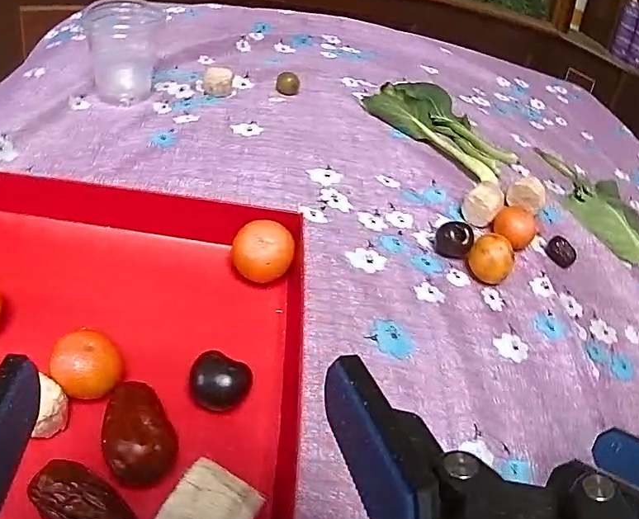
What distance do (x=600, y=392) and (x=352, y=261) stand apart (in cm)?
19.2

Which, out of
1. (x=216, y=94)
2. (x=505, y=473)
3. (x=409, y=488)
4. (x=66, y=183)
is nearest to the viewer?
(x=409, y=488)

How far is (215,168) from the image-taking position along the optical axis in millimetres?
369

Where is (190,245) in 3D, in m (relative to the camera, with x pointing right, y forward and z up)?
(-0.079, 0.303, 0.008)

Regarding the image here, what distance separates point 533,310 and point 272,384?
0.197 m

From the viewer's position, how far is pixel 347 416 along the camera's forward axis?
10.7 cm

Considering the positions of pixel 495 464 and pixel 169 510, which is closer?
pixel 169 510

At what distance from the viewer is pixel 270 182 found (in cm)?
37.4

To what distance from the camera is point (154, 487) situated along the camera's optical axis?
189 millimetres

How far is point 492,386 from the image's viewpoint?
277 mm

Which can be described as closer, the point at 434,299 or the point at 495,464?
the point at 495,464

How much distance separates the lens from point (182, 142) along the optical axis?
392 millimetres

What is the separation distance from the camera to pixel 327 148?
433mm

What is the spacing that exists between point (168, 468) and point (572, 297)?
1.024 feet

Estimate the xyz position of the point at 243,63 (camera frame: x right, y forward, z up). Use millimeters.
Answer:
(-80, 551, 225)

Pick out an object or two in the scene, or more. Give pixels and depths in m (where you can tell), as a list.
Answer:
- dark plum [220, 380]: 0.217 m
- red tray [103, 201]: 0.284 m
- clear plastic cup [121, 53]

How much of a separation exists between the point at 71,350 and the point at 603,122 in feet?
2.609

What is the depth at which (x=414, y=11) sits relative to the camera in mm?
1318
